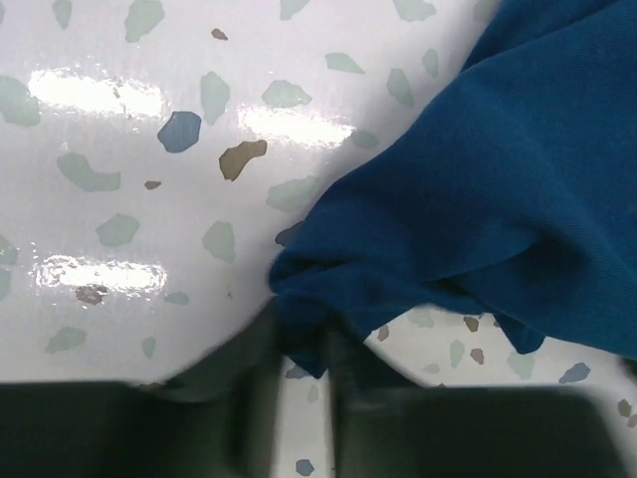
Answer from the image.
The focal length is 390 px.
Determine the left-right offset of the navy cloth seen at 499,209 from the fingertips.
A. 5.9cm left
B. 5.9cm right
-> B
